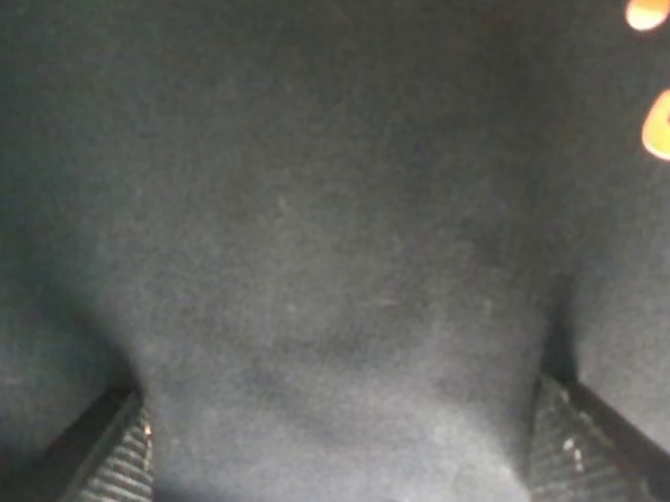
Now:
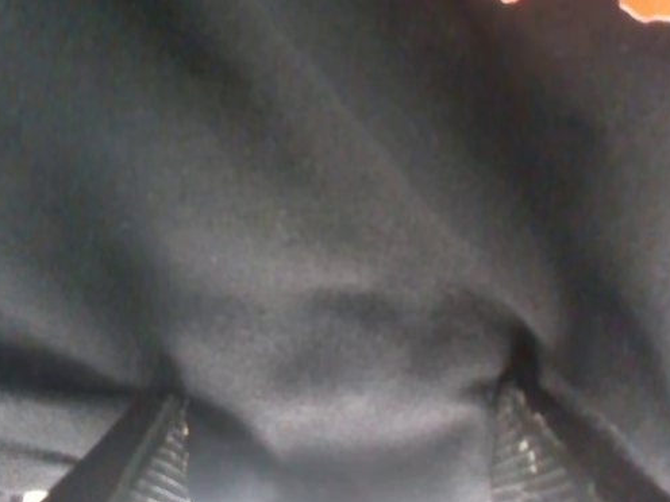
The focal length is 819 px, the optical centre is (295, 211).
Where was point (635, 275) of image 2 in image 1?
[575, 201]
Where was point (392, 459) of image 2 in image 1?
[358, 416]
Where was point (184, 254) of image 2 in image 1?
[102, 243]
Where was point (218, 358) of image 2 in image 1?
[160, 342]
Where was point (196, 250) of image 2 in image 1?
[114, 238]
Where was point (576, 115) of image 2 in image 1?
[483, 41]
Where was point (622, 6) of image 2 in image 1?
out of view
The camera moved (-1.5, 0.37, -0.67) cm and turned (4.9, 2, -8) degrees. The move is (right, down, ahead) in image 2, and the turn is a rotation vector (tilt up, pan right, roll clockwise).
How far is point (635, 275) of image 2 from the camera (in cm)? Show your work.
Match in image 1: (575, 201)
Lens distortion: small
Corrected for the turn = (575, 201) rotated by (-4.9, -2, 8) degrees = (539, 308)
Disparity in x = 539 − 635 = -96 px
Pixels from centre = 539 − 295 = 244 px
Depth = (focal length × move right − pixels from centre × move ahead) ÷ disparity = (819 × (-1.5) − 244 × (-0.67)) ÷ (-96) = (-1228.5 − (-163.48)) ÷ (-96) = -1065.02 ÷ (-96) = 11.1 cm
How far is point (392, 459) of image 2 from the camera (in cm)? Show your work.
Match in image 1: (358, 416)
Lens distortion: small
Corrected for the turn = (358, 416) rotated by (-4.9, -2, 8) degrees = (296, 497)
Disparity in x = 296 − 392 = -96 px
Pixels from centre = 296 − 295 = 1 px
Depth = (focal length × move right − pixels from centre × move ahead) ÷ disparity = (819 × (-1.5) − 1 × (-0.67)) ÷ (-96) = (-1228.5 − (-0.67)) ÷ (-96) = -1227.83 ÷ (-96) = 12.8 cm
